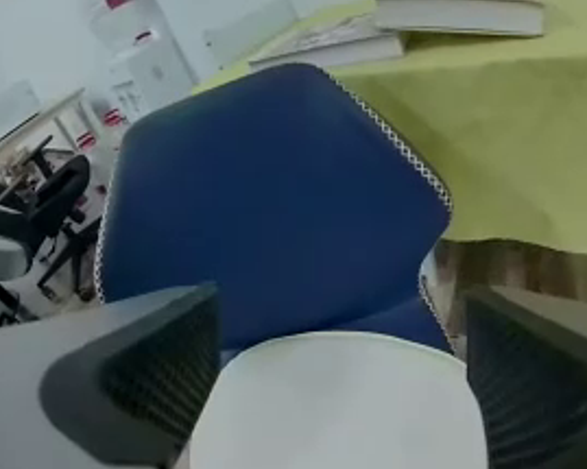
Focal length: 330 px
Query: Give me the depth of the spot at pixel 415,278. [inches] Answer in JSON.
Result: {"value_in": 19.9}
Query: Could you check which is nearer to the camera, the spot at pixel 291,110 or the spot at pixel 441,245? Answer in JSON.
Result: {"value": "spot at pixel 291,110"}
Query: Check if the spot at pixel 262,265 is closer to camera than the spot at pixel 326,343. Answer in JSON.
Result: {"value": true}
Query: How far off is the spot at pixel 282,363 from whoever took this picture in inches? Answer in JSON.
Result: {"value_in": 21.4}
